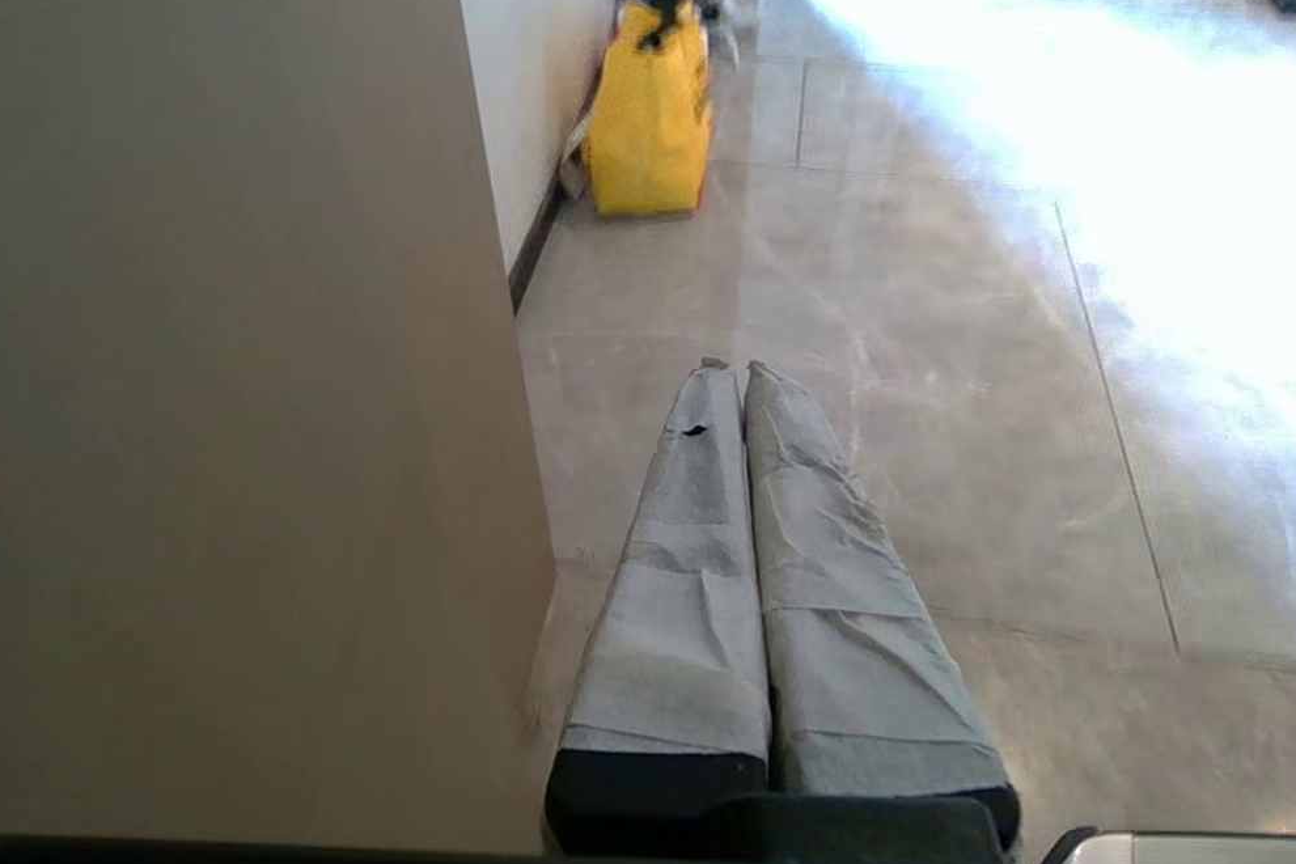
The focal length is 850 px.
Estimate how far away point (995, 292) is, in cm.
119.9
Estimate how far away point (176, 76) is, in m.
0.186
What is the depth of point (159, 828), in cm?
20.7
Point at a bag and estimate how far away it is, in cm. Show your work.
Location: (648, 125)
Edge pixels: (648, 7), (648, 212)
Apparent span = 212 - 7 = 205 px
Actual span ~ 31.1 cm
Depth = focal length * actual span / apparent span = 850 * 31.1 / 205 = 129.0 cm
